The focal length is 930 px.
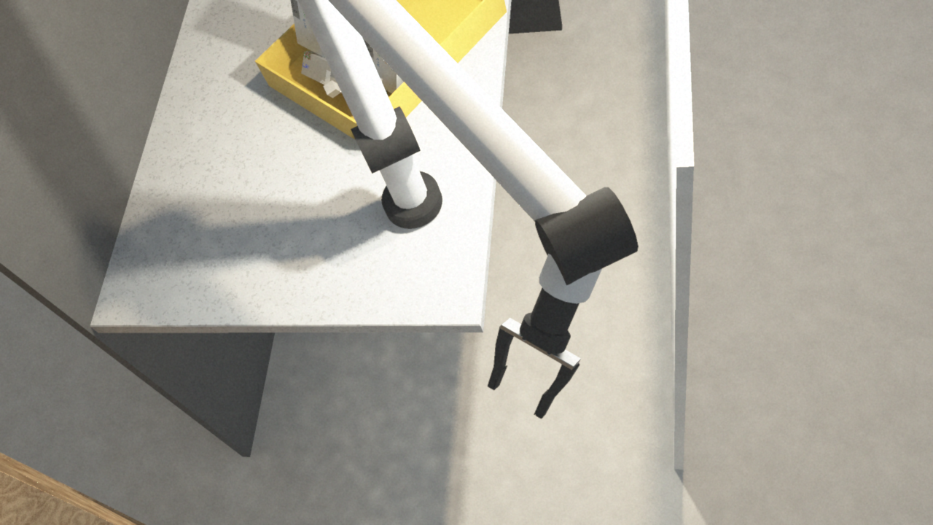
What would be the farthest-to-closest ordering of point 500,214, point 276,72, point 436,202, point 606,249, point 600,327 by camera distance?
point 500,214
point 600,327
point 276,72
point 436,202
point 606,249

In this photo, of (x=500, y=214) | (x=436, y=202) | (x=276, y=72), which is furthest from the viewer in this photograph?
(x=500, y=214)

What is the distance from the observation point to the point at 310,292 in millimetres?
1620

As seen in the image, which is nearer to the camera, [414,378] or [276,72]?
[276,72]

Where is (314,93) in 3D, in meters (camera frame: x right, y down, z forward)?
(-0.300, -0.333, 1.839)

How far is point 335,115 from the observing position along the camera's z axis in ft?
5.684

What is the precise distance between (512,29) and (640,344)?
3.574 ft

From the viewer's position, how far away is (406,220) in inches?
63.61

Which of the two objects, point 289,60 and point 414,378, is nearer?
point 289,60

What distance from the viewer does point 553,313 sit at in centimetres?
105.5

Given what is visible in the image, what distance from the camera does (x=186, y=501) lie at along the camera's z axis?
2283 mm

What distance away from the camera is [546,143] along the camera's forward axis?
8.523ft

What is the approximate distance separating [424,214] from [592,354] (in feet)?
2.677

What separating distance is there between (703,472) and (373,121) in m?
1.158

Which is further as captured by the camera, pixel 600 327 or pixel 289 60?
pixel 600 327

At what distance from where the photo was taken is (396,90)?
5.600 ft

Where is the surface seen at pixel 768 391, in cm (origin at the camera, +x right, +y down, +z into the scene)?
(69.5, 29.6, 214.1)

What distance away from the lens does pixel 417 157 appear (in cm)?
171.8

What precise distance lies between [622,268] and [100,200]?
49.56 inches

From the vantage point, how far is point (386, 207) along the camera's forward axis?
1.633 m

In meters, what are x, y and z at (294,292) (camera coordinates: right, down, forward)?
(-0.301, 0.052, 1.626)

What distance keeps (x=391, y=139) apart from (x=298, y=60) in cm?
53.0

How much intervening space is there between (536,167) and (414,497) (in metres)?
1.334
